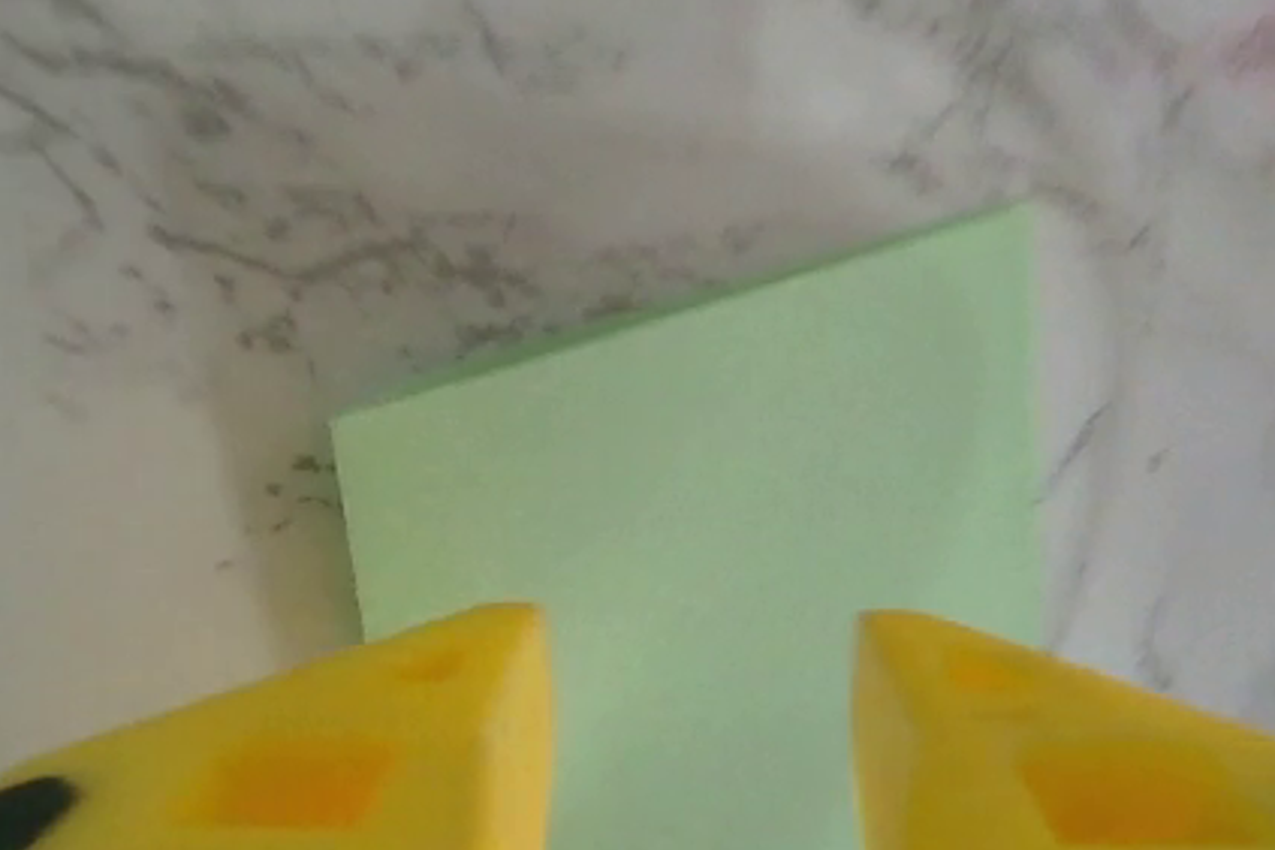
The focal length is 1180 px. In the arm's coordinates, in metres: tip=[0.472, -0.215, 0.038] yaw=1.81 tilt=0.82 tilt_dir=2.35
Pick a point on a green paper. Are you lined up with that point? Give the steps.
Green paper: at (727, 474)
Spot straight below the gripper: (546, 591)
Gap right in the image ≈ 0.023 m
Gap up in the image ≈ 0.007 m
Image right, in the arm's axes = (cos(yaw), sin(yaw)) = (cos(1.81), sin(1.81)) = (-0.237, 0.972)
Image up, in the arm's axes = (-sin(yaw), cos(yaw)) = (-0.972, -0.237)
Move = gap right × image right + gap up × image up = 0.023 × (-0.237, 0.972) + 0.007 × (-0.972, -0.237) = (-0.012, 0.021) m
New position = tip + move = (0.472, -0.215) + (-0.012, 0.021) = (0.460, -0.194) m
Distance to move = √((-0.012)² + 0.021²) = 0.024 m
Lined up (within 0.02 m)? 0.024 ≥ 0.02, so no
